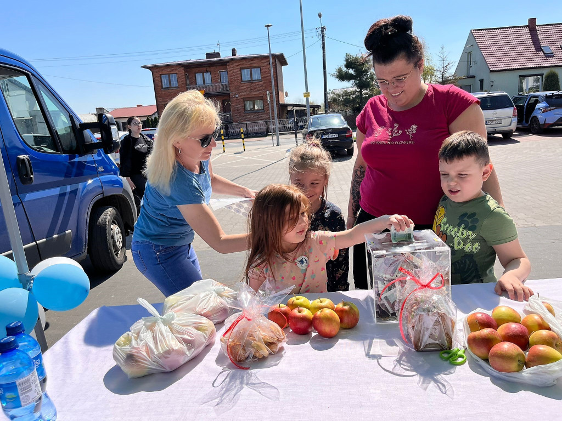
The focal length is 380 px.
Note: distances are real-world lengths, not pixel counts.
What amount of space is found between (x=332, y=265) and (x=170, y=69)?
42090mm

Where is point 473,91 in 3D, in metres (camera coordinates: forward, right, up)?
(31.77, 16.16, 10.00)

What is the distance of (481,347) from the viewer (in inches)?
50.9

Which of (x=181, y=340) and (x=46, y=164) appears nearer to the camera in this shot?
(x=181, y=340)

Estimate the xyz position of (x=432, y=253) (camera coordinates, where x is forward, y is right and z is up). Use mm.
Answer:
(1463, 585, -166)

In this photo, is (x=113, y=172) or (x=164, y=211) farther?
(x=113, y=172)

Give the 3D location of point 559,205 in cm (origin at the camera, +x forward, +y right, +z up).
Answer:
(632, 465, 8)

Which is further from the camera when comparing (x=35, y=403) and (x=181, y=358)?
(x=181, y=358)

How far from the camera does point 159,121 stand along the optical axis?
216 cm

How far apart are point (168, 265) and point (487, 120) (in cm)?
1591

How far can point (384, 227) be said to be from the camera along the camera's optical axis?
5.68ft

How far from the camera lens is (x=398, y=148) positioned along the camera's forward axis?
2.20 m

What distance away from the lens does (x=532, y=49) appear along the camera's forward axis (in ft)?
93.0

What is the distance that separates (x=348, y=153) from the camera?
1527cm

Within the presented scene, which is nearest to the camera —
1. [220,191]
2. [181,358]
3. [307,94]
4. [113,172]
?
[181,358]

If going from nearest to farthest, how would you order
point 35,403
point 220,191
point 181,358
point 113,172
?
point 35,403
point 181,358
point 220,191
point 113,172

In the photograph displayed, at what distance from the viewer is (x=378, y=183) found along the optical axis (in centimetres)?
238

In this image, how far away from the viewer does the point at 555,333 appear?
1295 mm

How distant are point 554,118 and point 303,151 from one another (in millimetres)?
17137

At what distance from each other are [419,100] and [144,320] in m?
1.87

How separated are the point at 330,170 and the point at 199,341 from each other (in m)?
1.52

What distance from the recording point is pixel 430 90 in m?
2.20

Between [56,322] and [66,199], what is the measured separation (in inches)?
49.6
